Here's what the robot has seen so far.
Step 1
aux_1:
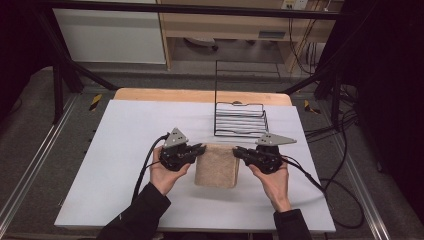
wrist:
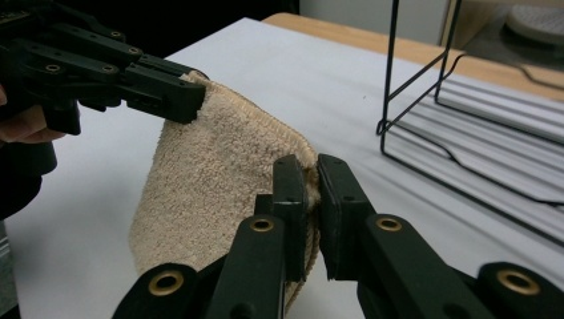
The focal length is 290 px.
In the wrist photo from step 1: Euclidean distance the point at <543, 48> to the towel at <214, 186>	1.855 meters
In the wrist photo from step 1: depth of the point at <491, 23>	1.616 meters
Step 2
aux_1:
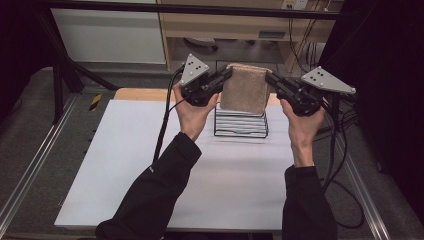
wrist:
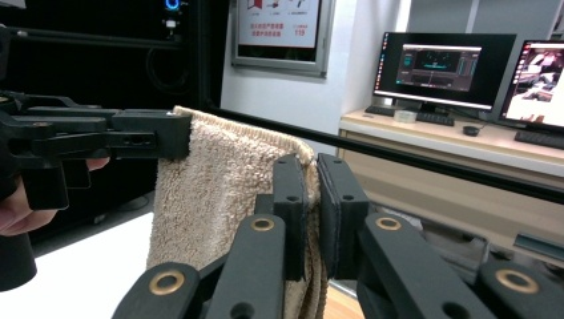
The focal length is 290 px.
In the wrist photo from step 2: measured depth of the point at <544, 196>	0.795 meters
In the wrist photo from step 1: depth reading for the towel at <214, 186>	0.152 meters
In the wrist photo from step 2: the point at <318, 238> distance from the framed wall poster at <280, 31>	1.564 meters
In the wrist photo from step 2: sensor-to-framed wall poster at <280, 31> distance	1.494 meters
